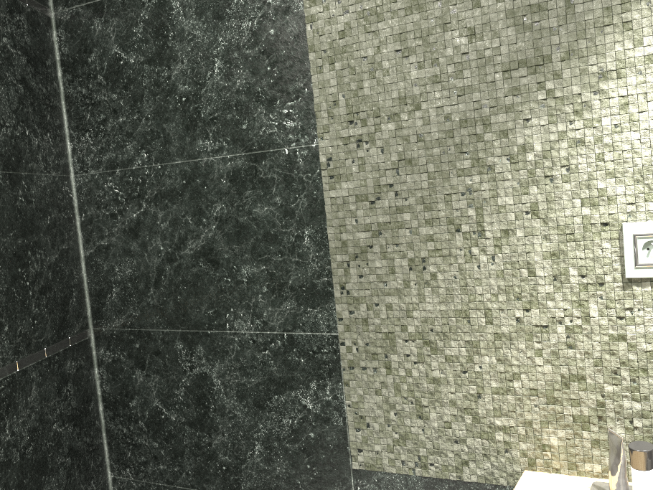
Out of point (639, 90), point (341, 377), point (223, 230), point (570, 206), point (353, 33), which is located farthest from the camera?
point (223, 230)

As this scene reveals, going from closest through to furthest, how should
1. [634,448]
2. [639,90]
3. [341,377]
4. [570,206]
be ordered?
[634,448] < [639,90] < [570,206] < [341,377]

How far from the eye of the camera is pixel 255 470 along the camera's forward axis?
6.76 feet

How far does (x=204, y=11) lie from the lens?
6.45 ft

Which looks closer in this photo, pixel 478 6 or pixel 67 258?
pixel 478 6

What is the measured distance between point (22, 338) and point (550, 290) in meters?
1.53

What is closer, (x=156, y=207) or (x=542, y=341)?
(x=542, y=341)

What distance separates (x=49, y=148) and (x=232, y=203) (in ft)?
2.30

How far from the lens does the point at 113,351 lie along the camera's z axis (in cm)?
235

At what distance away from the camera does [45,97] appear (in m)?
2.24

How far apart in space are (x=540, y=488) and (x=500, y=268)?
540 mm

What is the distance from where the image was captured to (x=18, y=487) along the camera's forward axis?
1.92 meters

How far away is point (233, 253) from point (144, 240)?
38 centimetres

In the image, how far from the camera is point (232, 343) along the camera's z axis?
206cm

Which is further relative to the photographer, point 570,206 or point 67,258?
point 67,258

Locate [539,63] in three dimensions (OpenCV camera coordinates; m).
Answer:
(0.51, -0.43, 1.44)

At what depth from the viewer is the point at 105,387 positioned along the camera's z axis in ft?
7.86

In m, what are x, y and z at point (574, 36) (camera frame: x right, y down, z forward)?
(0.57, -0.49, 1.39)

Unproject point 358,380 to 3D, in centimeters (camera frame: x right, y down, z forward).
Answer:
(9, 39, 181)

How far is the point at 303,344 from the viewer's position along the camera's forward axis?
6.26 feet

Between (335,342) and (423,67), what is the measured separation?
2.68 feet

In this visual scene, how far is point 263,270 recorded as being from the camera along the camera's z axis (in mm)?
1956

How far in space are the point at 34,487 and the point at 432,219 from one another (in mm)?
1417
